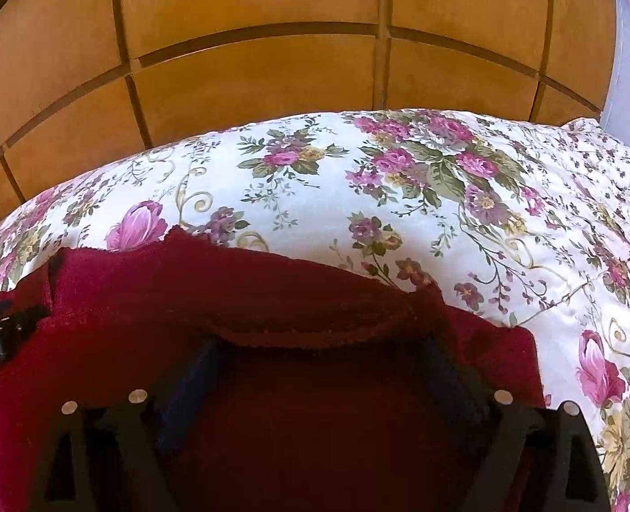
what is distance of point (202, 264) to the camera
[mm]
132 millimetres
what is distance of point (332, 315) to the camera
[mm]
113 millimetres
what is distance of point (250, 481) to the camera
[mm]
71 millimetres
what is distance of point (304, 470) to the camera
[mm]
76 millimetres
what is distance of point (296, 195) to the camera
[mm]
209 millimetres
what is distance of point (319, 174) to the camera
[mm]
229 millimetres
